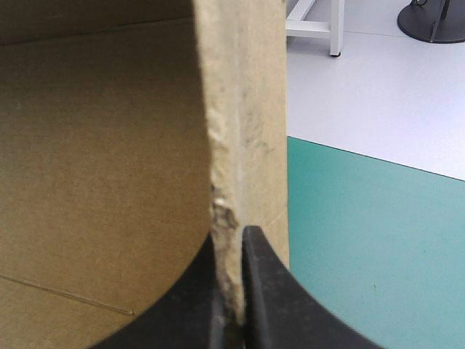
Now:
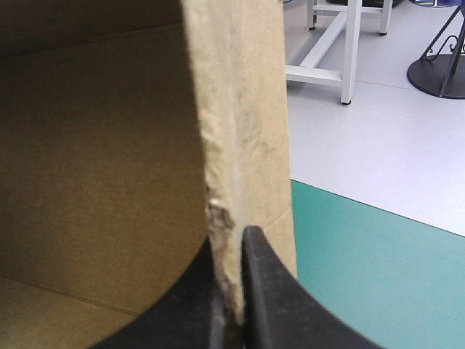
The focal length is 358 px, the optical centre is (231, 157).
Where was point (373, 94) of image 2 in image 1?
[362, 44]
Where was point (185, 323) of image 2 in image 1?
on the gripper
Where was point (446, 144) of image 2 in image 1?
[436, 90]
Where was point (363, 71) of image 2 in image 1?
[352, 21]
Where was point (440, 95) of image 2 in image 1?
[431, 40]
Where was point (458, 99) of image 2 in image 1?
[449, 43]
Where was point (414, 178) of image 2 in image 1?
[404, 126]
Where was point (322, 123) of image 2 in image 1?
[311, 77]
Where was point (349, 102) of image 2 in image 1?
[338, 54]
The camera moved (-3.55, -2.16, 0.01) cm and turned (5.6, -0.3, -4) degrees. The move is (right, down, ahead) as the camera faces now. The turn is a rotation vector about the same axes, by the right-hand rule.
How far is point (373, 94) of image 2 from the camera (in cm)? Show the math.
In image 1: (362, 44)
Lens distortion: small
Without the rotation = (362, 44) rotated by (-5.6, 0.3, 4) degrees = (367, 90)
Disparity in x = 367 − 373 = -6 px, too small to triangulate
Depth ≈ 232.9 cm
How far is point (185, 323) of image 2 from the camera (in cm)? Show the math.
In image 1: it moves with the camera, so can't triangulate
Depth ≈ 6.7 cm
